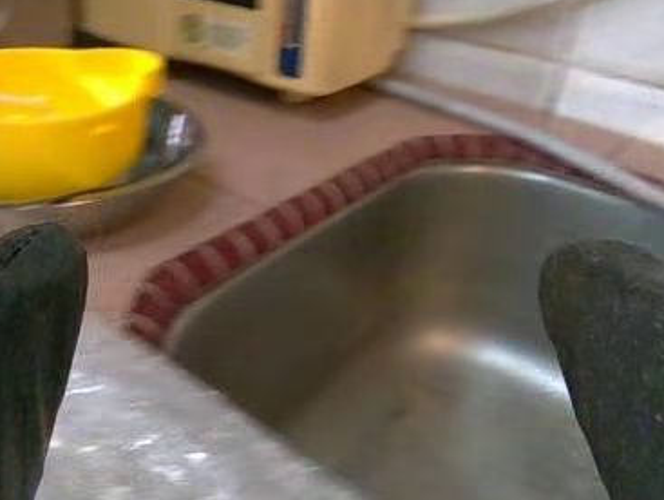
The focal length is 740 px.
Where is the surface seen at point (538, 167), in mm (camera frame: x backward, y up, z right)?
(-456, 51, 123)

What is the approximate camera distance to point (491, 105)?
0.522 meters

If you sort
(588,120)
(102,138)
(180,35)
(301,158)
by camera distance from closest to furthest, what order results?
(102,138), (301,158), (180,35), (588,120)

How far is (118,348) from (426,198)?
0.963ft

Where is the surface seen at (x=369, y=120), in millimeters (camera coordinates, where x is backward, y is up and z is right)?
(-470, 84, 23)

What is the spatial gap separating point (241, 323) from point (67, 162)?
0.346 feet

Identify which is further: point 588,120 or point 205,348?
point 588,120

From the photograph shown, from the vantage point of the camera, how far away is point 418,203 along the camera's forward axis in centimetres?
44.7

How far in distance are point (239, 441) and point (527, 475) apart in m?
0.316

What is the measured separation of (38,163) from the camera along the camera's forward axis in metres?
0.276

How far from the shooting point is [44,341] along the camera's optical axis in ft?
0.265

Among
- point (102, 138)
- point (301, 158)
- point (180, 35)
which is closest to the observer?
point (102, 138)

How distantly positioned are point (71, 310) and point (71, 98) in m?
0.291

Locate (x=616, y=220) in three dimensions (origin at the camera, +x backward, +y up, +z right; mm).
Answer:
(-438, 18, 161)

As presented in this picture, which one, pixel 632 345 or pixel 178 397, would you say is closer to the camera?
pixel 632 345

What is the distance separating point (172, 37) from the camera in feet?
1.520

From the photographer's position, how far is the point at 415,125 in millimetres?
472

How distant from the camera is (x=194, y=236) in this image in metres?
0.321

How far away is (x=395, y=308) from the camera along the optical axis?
47.1 cm

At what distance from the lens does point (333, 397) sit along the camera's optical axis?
0.437 meters

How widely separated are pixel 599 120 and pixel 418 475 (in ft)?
0.871

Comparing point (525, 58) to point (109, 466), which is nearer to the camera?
point (109, 466)

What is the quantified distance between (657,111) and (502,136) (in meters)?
0.105
